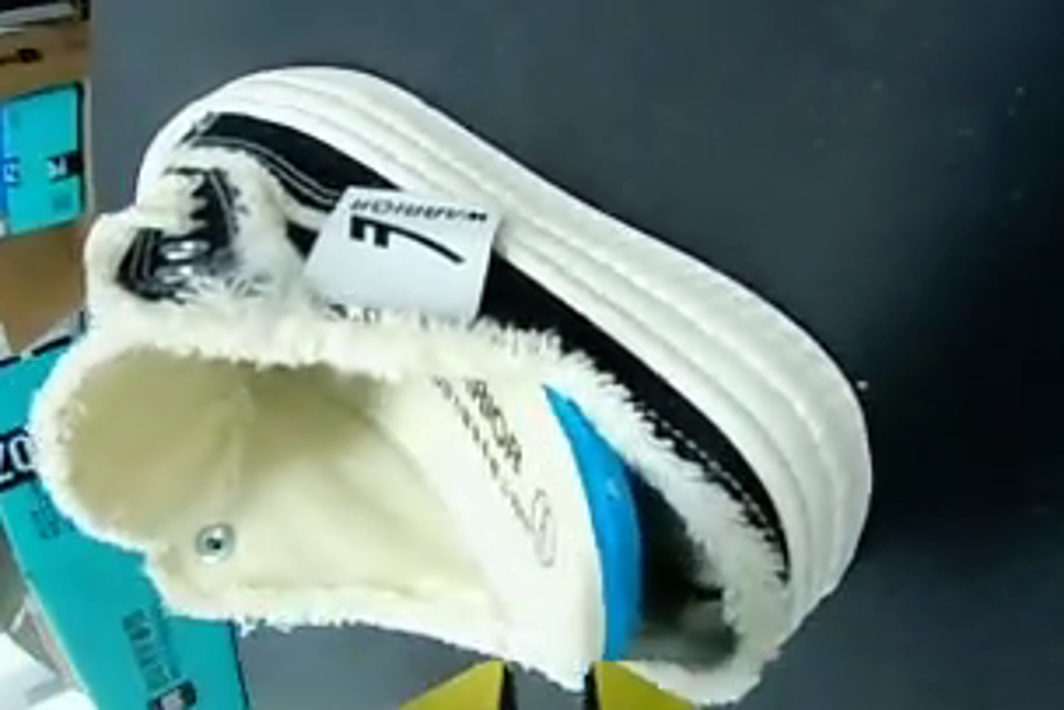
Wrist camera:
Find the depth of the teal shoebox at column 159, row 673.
Roughly 52.5 cm.

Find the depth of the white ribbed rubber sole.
Roughly 12.6 cm.

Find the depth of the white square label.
Roughly 13.8 cm.

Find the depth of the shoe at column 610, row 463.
Roughly 11.8 cm.

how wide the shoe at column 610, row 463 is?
Approximately 11.1 cm.

